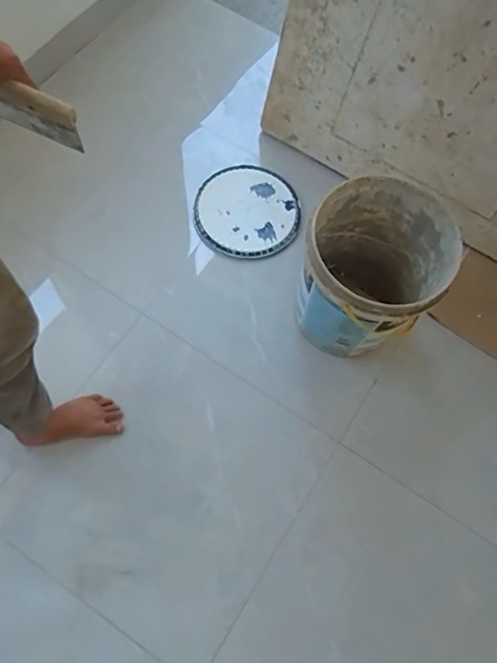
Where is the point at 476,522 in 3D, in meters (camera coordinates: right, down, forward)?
(0.537, 0.449, 1.164)

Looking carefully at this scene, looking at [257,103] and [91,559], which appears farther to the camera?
[257,103]

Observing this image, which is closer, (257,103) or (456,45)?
(456,45)

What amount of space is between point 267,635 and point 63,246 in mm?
1083

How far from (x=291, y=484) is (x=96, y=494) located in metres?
0.463

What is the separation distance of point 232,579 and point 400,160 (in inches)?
45.26

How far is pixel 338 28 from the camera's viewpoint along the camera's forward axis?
120.7 centimetres

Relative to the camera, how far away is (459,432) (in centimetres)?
124.8

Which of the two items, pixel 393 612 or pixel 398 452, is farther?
pixel 398 452

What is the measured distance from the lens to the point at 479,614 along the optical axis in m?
1.102

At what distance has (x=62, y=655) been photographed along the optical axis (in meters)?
1.036

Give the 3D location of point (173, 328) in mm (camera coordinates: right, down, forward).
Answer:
(-195, -9, 1292)

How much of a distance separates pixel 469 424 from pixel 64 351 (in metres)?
1.046

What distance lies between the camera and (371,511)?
116.3cm

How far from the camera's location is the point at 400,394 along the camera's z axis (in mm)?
1273

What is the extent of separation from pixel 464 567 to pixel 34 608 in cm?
95.6

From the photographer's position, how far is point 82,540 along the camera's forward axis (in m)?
1.126

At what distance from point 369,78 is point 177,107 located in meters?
0.652

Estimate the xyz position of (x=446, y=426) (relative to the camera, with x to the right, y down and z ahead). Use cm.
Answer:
(49.7, 23.8, 124.5)

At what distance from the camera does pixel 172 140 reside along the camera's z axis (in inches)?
61.80

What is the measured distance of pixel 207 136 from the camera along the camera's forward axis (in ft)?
5.129
